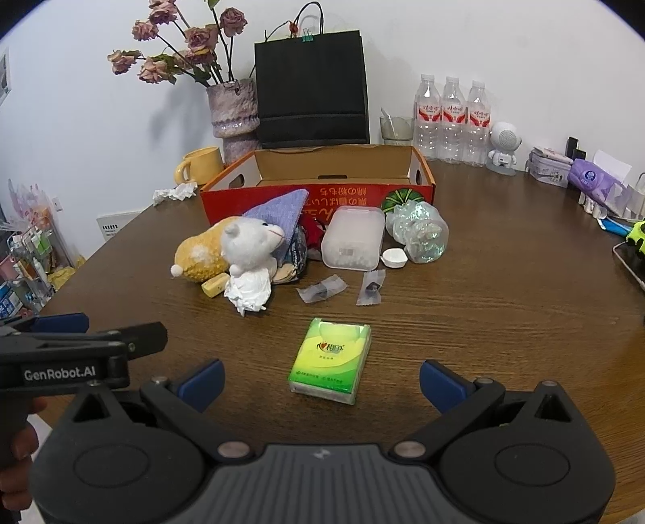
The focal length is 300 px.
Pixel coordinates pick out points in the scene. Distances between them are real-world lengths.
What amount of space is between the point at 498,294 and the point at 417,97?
0.552 meters

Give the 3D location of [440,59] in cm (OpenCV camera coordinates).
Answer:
(28.4, -56.9, 52.8)

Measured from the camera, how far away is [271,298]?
0.315m

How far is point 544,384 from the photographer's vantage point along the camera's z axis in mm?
75

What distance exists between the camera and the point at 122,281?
1.227 ft

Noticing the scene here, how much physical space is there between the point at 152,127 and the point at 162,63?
15.60 inches

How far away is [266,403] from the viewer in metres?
0.221

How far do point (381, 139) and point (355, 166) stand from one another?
227mm

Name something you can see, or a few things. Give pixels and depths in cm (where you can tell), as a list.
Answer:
- green tissue pack (329,360): 22.2 cm
- clear plastic case (353,238)
- yellow-and-white plush toy (229,252): 28.0 cm
- open red cardboard box (419,189): 35.3 cm
- crumpled tissue (247,290): 29.2 cm
- crushed bottle (419,231): 31.8 cm

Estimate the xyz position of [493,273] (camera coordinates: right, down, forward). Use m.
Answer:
(0.204, -0.022, 0.319)

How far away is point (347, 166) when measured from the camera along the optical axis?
0.565 metres

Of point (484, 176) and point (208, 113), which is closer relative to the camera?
point (484, 176)

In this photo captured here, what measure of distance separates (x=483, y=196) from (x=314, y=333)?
17.91 inches

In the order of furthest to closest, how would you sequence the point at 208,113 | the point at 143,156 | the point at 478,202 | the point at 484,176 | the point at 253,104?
1. the point at 143,156
2. the point at 208,113
3. the point at 253,104
4. the point at 484,176
5. the point at 478,202

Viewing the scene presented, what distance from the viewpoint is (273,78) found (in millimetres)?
560

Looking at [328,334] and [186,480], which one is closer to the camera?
[186,480]

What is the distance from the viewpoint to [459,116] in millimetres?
571

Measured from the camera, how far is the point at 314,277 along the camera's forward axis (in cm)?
33.7
